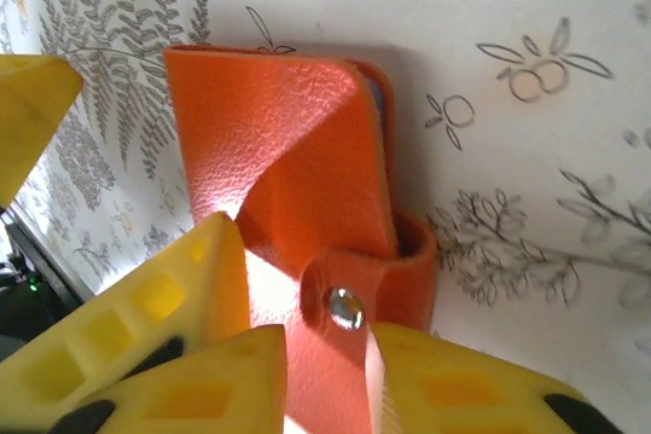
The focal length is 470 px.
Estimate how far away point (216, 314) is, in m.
0.104
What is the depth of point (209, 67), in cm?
11.0
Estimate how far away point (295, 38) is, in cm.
10.5
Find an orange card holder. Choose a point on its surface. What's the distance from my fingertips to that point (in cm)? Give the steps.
Where the fingertips would meet: at (327, 345), depth ≈ 9.3 cm
Orange card holder: at (286, 134), depth ≈ 9.8 cm
Forward = object depth − fingertip depth = 9.8 − 9.3 = 0.5 cm
Right of the fingertips ≈ -0.8 cm
Down from the fingertips ≈ -4.2 cm
Total distance = √(forward² + right² + down²) = √(0.5² + (-0.8)² + (-4.2)²) = 4.3 cm
